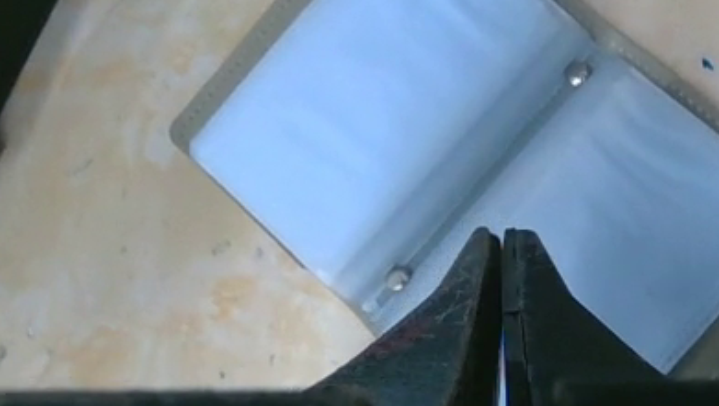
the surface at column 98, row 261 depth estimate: 27 centimeters
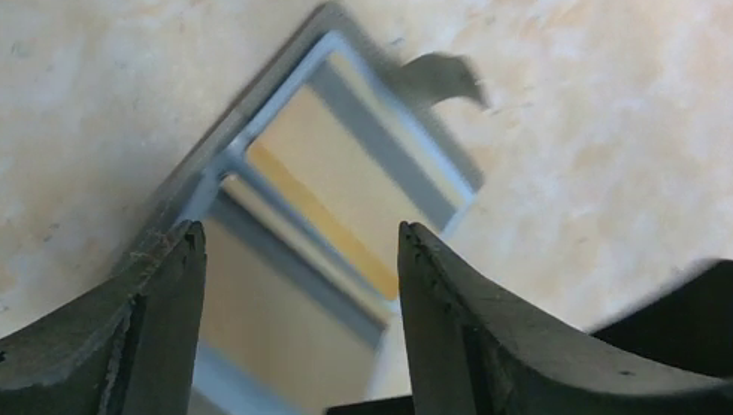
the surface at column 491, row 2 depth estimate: 29 centimeters
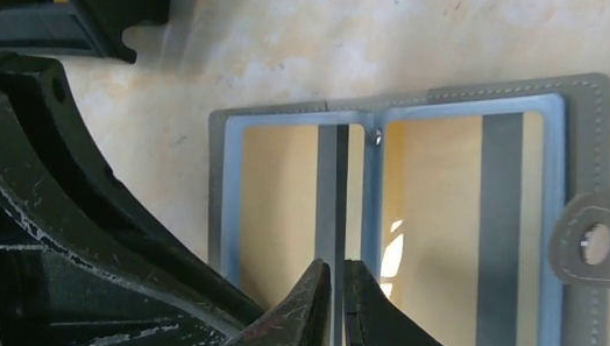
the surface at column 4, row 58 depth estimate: 16 centimeters
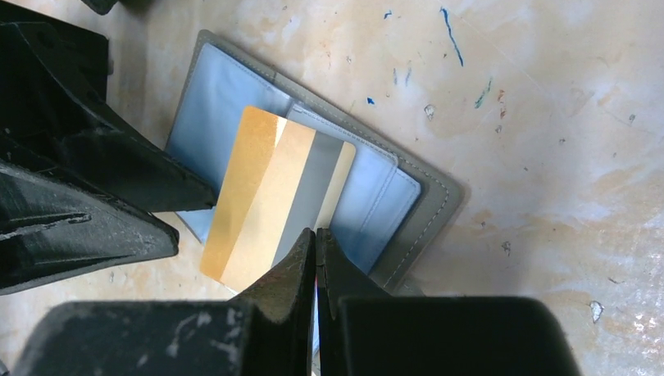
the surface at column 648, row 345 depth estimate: 10 centimeters
